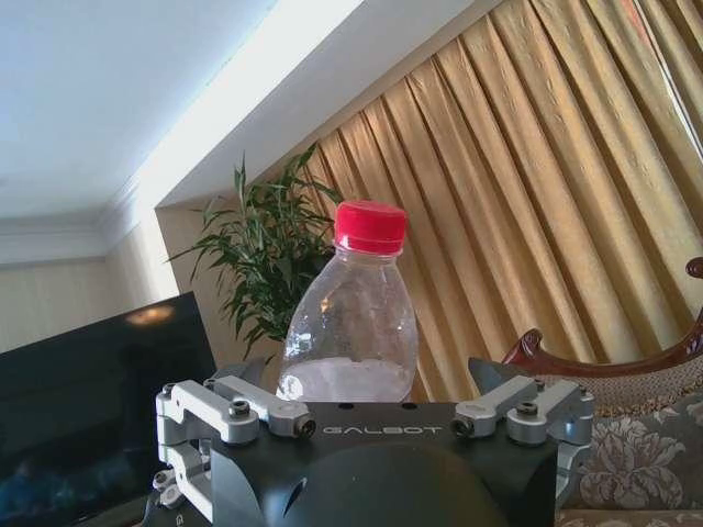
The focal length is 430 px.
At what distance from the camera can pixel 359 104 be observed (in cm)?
254.4

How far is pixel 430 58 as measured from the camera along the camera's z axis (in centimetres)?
230.8

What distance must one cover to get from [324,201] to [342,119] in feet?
1.764

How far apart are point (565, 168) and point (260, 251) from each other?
1.467 metres

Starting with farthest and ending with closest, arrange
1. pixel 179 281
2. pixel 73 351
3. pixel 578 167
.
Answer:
pixel 179 281 → pixel 73 351 → pixel 578 167

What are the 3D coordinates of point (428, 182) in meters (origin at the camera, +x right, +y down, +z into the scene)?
(0.457, -0.464, 2.393)

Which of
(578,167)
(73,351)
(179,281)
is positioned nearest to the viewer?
(578,167)

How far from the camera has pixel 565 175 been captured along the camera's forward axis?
6.422 feet

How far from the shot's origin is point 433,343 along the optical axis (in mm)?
2478

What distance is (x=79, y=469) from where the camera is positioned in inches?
82.95

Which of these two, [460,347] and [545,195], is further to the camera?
[460,347]

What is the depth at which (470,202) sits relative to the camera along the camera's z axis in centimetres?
225.6

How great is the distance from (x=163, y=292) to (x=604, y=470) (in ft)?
8.182

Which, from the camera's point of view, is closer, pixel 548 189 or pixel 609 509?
pixel 609 509

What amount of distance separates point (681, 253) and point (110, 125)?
2660 millimetres

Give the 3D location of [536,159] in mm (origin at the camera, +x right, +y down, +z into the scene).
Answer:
(897, -503, 2022)

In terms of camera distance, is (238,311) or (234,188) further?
(234,188)

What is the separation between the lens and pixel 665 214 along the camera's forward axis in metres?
1.728

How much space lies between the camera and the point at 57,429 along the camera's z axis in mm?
2106

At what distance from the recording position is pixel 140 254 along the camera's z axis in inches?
114.05

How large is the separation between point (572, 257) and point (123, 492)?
8.111 feet

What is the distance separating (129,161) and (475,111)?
6.545ft

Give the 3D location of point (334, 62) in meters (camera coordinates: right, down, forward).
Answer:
(-0.055, -0.916, 1.920)
